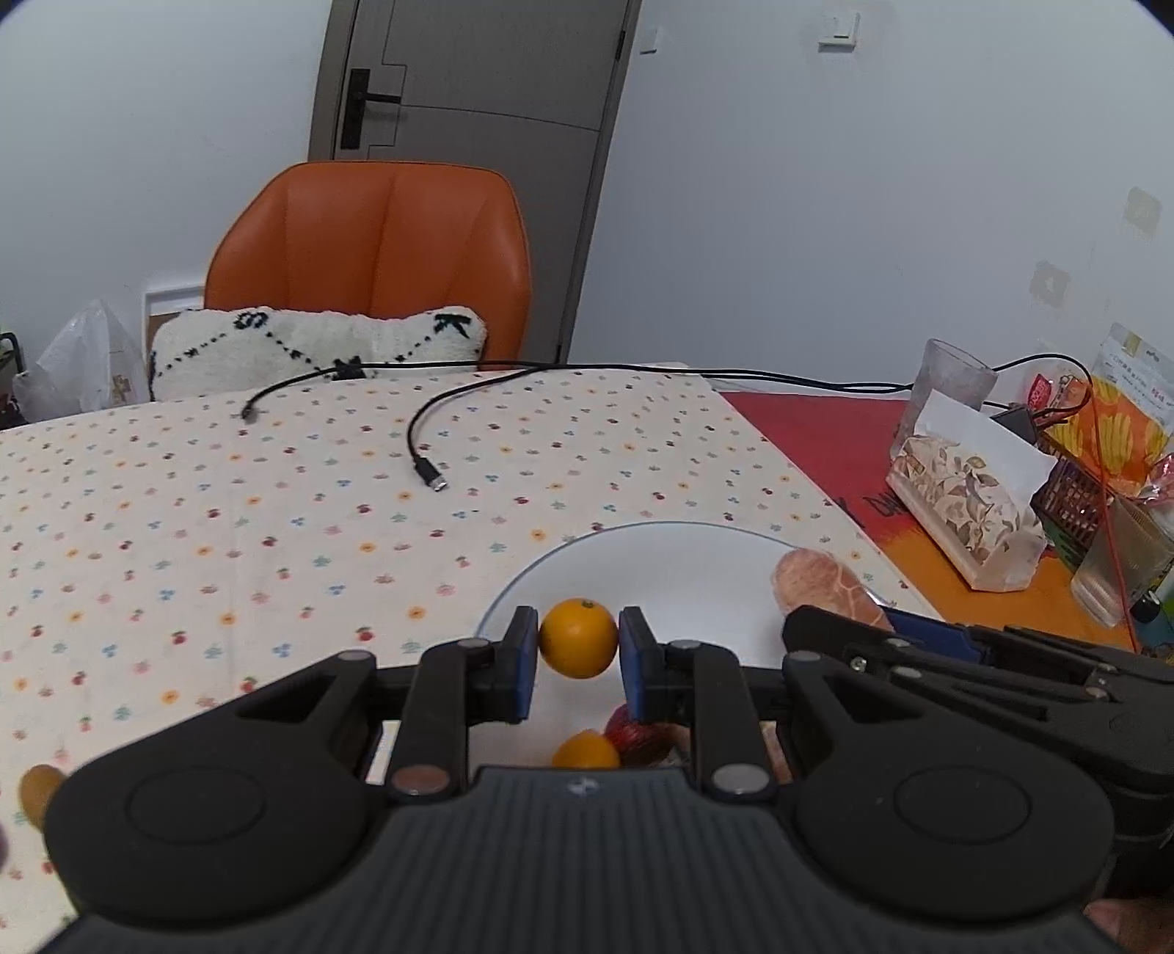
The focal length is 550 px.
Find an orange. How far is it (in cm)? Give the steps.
Position in the image: (577, 637)
Edge pixels: (566, 675), (591, 600)
Span in the image = √((591 − 566)² + (675 − 600)²) = 79 px
Actual span ≈ 2.3 cm
Distance from the camera = focal length × actual span / span in the image = 550 × 2.3 / 79 = 16.0 cm
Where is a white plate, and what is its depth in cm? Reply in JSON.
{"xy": [698, 581], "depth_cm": 24.3}
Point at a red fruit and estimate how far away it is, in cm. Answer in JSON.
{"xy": [642, 743], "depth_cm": 17.2}
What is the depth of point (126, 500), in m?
0.235
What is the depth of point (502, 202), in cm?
65.4
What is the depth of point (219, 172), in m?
1.026
